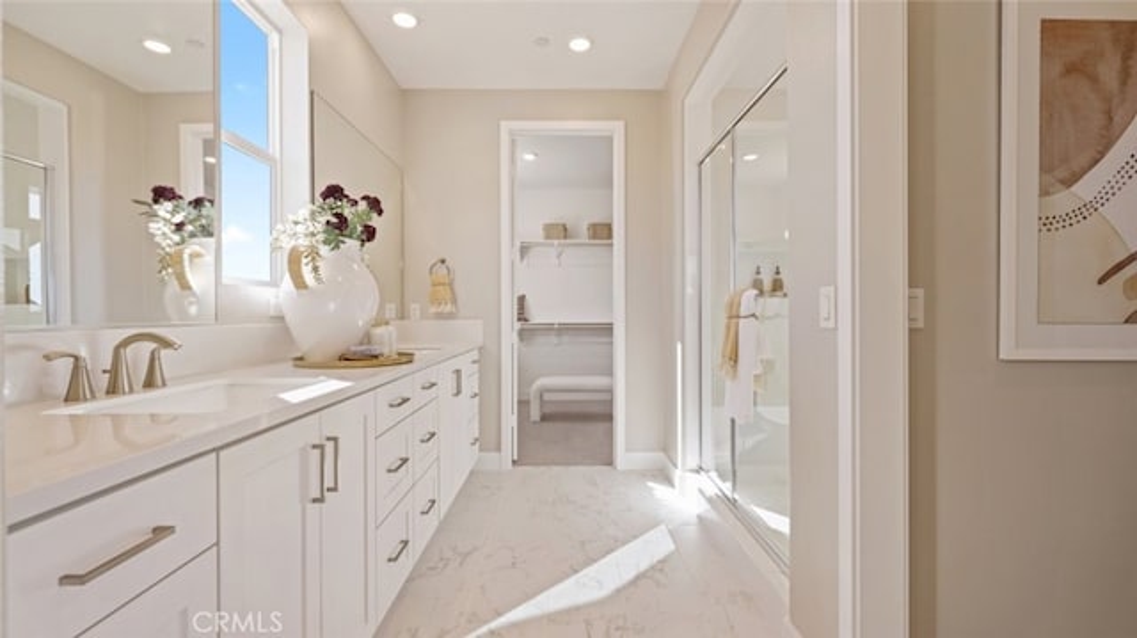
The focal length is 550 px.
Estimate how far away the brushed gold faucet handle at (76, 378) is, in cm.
128.9
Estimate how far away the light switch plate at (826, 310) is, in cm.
148.0
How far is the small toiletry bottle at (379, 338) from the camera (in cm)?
243.8
